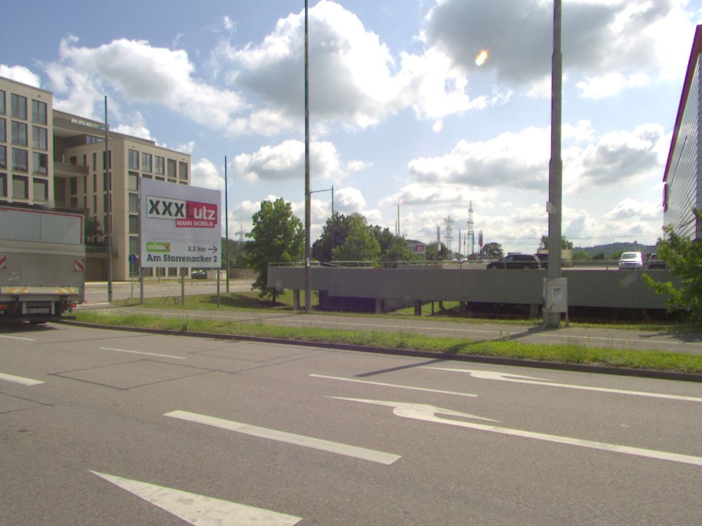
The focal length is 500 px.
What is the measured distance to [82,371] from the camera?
8367mm

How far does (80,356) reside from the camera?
9.95 m

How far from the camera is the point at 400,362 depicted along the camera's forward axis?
926 cm

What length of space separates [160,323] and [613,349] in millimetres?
12331

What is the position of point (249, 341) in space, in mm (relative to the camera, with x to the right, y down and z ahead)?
(-2494, 1878, 12297)

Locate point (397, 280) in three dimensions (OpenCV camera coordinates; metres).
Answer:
(2.02, 0.73, 21.74)

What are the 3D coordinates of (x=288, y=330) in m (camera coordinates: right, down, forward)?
(-1.61, 1.67, 12.79)

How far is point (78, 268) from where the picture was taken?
16.4 metres

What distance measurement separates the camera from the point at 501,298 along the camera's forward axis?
1943 centimetres

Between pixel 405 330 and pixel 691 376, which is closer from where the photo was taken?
pixel 691 376

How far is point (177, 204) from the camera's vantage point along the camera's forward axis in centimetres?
2616

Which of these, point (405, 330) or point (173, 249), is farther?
point (173, 249)

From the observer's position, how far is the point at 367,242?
51.6 m

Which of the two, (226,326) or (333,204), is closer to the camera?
(226,326)

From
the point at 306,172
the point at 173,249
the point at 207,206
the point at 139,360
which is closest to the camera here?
the point at 139,360

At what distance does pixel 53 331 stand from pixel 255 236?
27.2 meters

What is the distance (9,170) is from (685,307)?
7875cm

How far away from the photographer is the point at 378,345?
10.7 metres

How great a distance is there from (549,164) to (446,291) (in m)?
8.35

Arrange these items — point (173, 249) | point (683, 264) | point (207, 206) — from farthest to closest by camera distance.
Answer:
point (207, 206) > point (173, 249) > point (683, 264)

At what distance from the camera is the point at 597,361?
8.73 m

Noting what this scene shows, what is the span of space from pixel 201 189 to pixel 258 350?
18.5m

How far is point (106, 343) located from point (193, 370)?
16.2 feet
